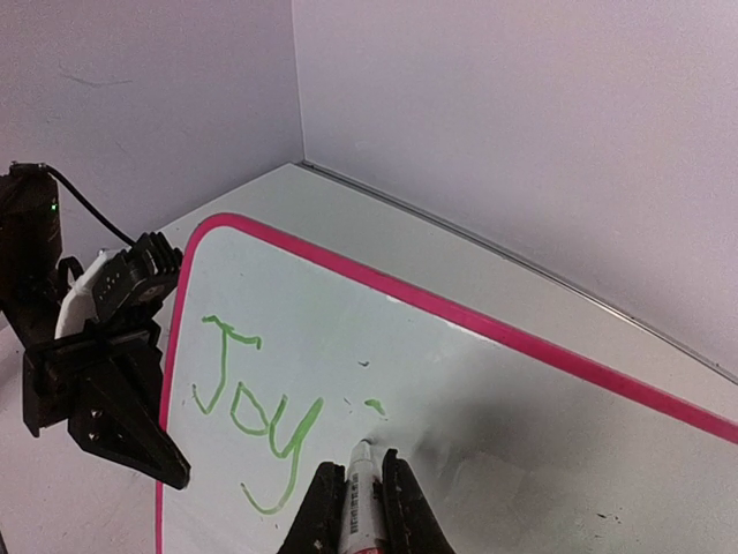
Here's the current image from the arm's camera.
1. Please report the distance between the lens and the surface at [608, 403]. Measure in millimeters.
106
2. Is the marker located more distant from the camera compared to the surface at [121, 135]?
No.
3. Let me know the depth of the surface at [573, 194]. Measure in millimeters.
461
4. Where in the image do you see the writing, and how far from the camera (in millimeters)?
[254, 410], 161 millimeters
